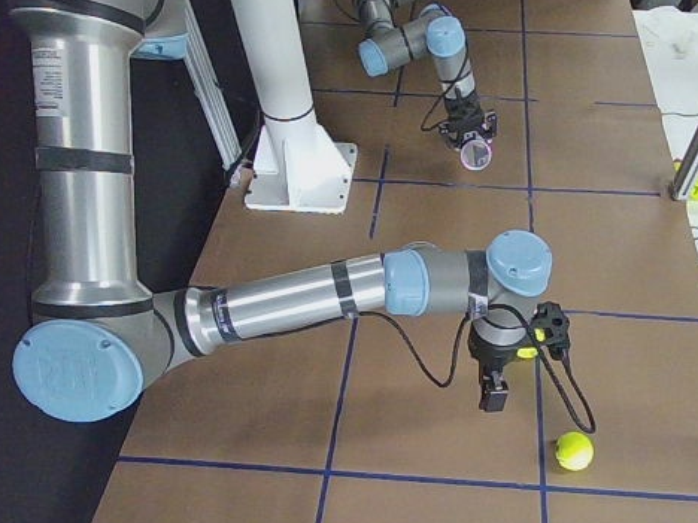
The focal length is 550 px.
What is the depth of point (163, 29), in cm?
65.3
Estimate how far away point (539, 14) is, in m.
1.986
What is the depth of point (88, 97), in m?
0.542
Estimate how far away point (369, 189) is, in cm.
145.7
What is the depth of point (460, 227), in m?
1.382
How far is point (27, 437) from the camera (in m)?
0.921
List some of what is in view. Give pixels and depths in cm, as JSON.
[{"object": "crumpled white tissue", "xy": [673, 33], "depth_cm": 210.7}]
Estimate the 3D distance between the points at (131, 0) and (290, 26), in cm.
63.8
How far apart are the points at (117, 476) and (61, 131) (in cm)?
70.5
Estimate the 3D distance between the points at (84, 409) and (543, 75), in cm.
165.6
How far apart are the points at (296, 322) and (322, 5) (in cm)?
173.7
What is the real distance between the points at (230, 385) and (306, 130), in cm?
62.7
